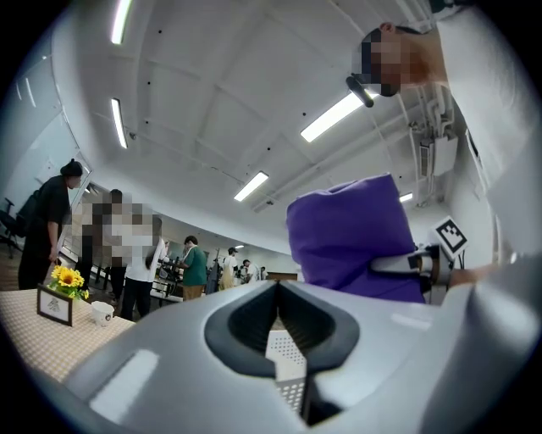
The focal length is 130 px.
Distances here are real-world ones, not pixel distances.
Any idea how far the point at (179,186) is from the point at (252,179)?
About 2.51 meters
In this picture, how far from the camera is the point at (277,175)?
About 3.23 meters
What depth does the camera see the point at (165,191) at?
About 2.91 meters
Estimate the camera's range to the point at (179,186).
About 3.19 meters
